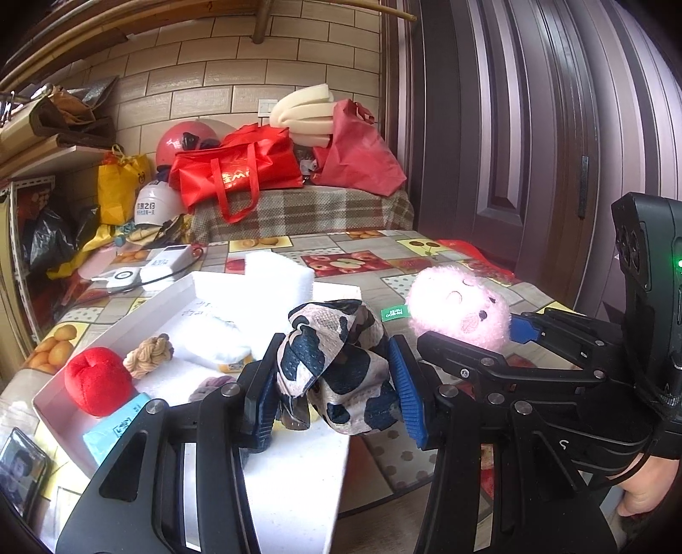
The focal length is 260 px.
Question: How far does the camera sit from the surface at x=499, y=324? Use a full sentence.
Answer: The image puts the surface at x=499, y=324 at a depth of 0.13 m.

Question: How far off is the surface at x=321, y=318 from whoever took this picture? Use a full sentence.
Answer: Relative to the camera, the surface at x=321, y=318 sits at a depth of 0.10 m.

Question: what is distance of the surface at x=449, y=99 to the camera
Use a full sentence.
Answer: In camera coordinates, the surface at x=449, y=99 has a depth of 0.76 m.

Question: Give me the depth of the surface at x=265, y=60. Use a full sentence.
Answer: The surface at x=265, y=60 lies at roughly 0.81 m from the camera.

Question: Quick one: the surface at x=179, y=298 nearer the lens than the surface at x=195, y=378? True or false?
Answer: False.

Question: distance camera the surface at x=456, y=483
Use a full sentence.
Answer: The surface at x=456, y=483 sits 0.04 m from the camera.

